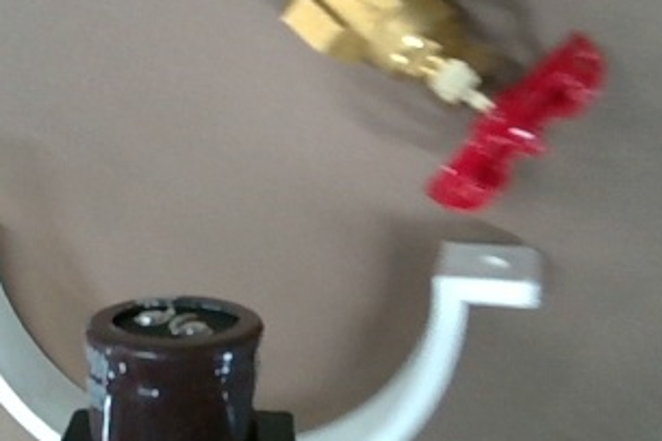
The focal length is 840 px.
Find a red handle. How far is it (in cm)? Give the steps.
Pixel: (561, 85)
Opposite edges: (441, 203), (596, 48)
Apparent size = √((596 - 441)² + (203 - 48)²) = 219 px
Actual size ≈ 5.0 cm
Distance = focal length × actual size / apparent size = 840 × 5.0 / 219 = 19.2 cm
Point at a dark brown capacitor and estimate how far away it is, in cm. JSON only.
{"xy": [170, 357], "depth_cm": 13.2}
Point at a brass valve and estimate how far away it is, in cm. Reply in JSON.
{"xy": [372, 7], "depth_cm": 20.6}
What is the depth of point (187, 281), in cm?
27.0
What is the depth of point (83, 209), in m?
0.271
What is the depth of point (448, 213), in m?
0.241
